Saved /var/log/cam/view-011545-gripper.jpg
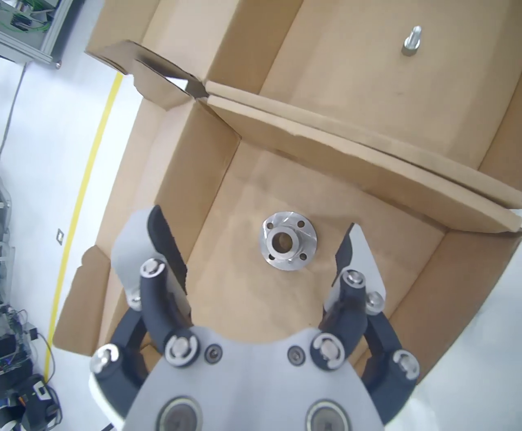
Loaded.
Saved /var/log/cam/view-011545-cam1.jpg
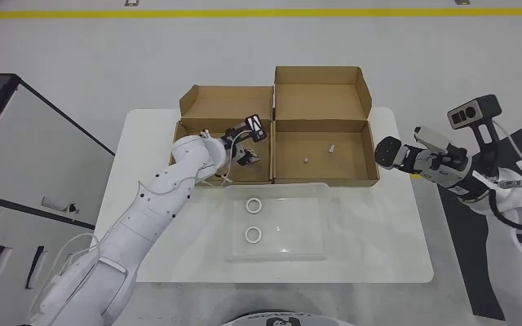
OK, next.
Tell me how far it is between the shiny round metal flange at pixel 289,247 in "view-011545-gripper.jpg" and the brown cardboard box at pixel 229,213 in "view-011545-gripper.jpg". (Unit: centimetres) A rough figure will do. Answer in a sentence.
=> Measured in 3D, the distance from the shiny round metal flange at pixel 289,247 in "view-011545-gripper.jpg" to the brown cardboard box at pixel 229,213 in "view-011545-gripper.jpg" is 8 cm.
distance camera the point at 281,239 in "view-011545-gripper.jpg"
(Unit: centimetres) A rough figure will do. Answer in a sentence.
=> The point at 281,239 in "view-011545-gripper.jpg" has a depth from the camera of 19 cm.
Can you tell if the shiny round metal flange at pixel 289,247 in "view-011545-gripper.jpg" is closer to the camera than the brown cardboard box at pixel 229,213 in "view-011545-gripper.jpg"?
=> Yes.
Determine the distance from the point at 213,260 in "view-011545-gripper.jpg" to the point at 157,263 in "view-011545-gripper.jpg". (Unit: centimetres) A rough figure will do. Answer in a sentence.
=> The segment joining the point at 213,260 in "view-011545-gripper.jpg" and the point at 157,263 in "view-011545-gripper.jpg" has a length of 15 cm.
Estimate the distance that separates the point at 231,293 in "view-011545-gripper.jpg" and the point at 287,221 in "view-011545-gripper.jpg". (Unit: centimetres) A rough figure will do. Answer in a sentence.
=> The segment joining the point at 231,293 in "view-011545-gripper.jpg" and the point at 287,221 in "view-011545-gripper.jpg" has a length of 10 cm.
